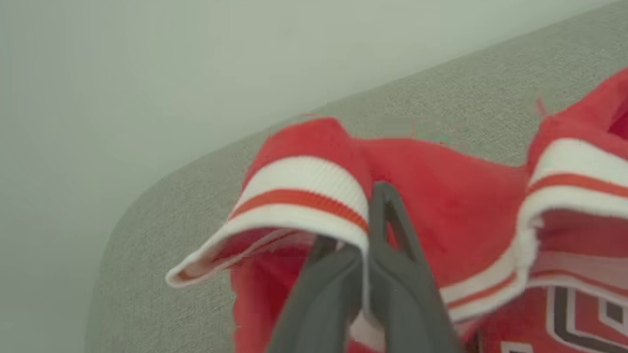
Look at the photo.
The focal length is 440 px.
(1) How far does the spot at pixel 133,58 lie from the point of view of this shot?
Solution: About 0.411 m.
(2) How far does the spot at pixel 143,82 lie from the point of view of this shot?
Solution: About 0.428 m.
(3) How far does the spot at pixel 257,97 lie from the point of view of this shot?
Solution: About 0.460 m.
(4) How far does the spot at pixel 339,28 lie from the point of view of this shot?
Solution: About 0.425 m.
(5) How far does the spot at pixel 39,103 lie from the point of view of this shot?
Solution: About 0.422 m.
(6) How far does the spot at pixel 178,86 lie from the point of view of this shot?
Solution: About 0.437 m.
